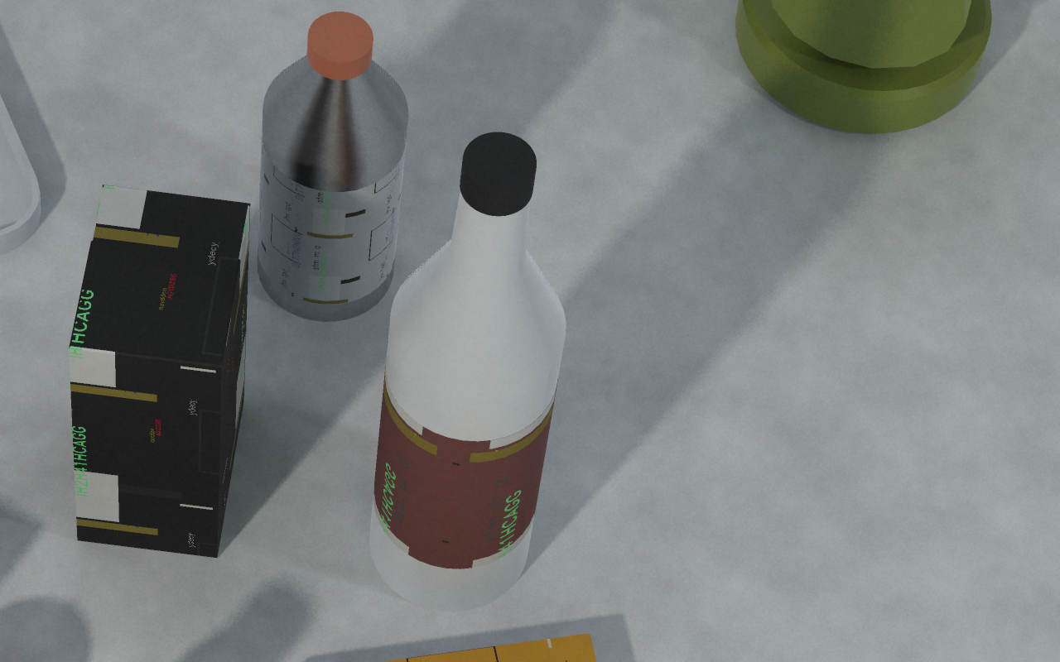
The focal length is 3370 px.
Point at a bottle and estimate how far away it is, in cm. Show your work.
Position in the image: (331, 175)
Edges: (261, 163), (402, 169)
Apparent size = √((402 - 261)² + (169 - 163)²) = 141 px
True size ≈ 6.7 cm
Distance = focal length × true size / apparent size = 3370 × 6.7 / 141 = 160.1 cm
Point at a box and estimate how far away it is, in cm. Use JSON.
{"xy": [159, 369], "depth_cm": 145.8}
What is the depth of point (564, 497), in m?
1.62
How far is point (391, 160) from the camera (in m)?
1.58
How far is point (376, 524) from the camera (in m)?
1.57
